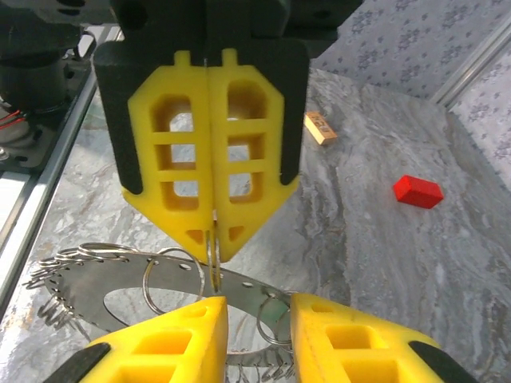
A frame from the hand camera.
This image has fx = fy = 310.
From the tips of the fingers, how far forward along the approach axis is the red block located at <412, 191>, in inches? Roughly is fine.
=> 13 in
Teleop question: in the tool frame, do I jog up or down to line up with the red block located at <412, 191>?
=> down
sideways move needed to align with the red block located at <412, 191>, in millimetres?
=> 220 mm right
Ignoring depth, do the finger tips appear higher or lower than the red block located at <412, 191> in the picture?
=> lower
